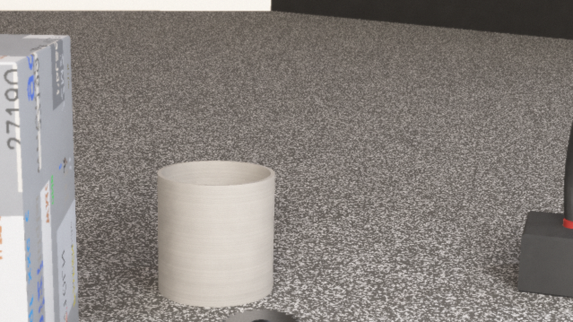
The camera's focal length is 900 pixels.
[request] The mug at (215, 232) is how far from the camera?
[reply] 65 cm
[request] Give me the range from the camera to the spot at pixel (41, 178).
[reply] 42 cm
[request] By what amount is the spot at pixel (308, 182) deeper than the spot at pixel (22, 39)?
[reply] 58 cm
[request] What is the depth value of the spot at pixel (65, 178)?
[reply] 49 cm
